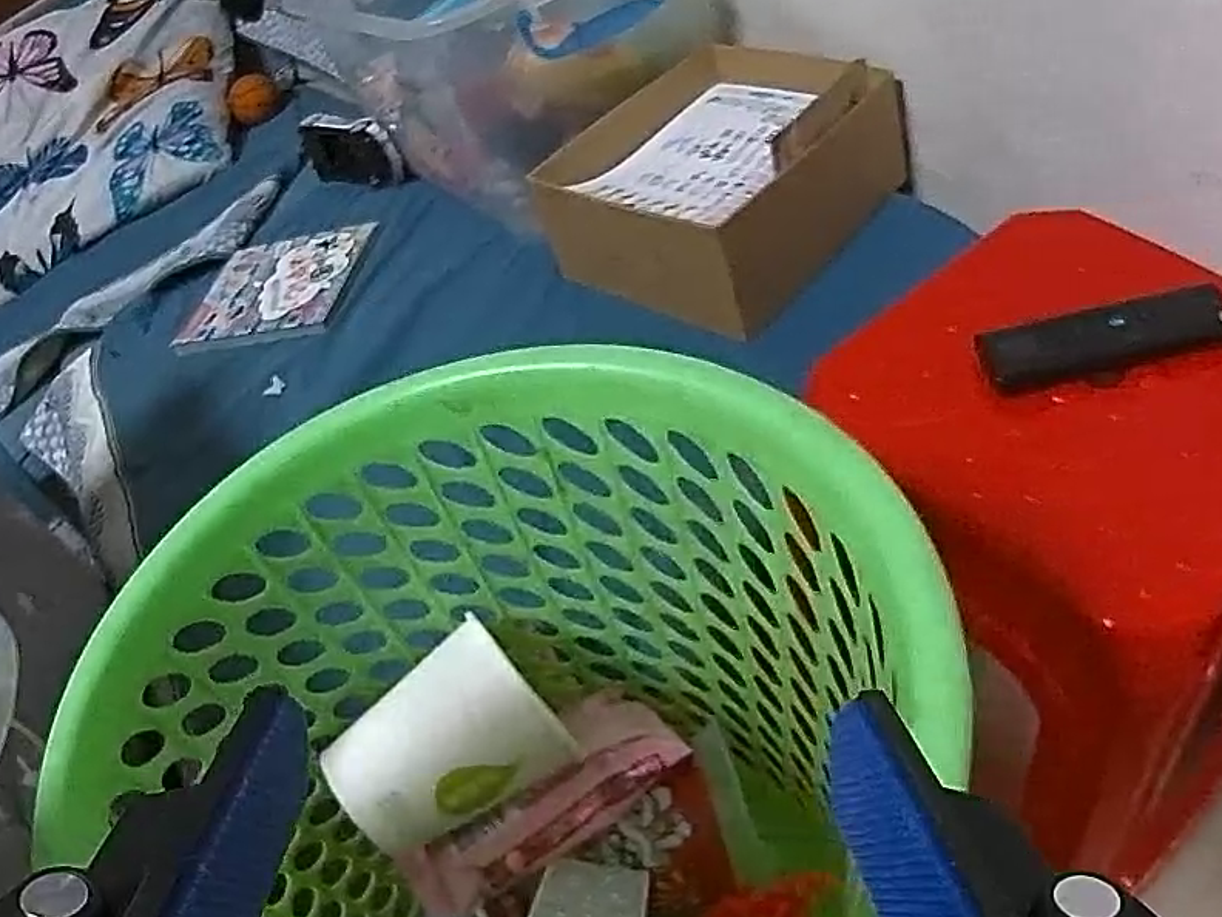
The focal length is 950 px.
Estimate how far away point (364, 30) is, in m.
0.79
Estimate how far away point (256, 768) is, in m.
0.10
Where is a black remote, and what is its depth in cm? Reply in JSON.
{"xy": [1190, 317], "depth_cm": 45.0}
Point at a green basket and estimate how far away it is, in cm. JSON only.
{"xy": [658, 527], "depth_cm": 34.2}
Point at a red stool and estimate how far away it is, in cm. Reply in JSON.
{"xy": [1130, 533], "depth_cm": 39.8}
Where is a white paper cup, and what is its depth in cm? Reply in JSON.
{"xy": [462, 729], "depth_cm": 32.7}
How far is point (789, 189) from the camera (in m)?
0.67
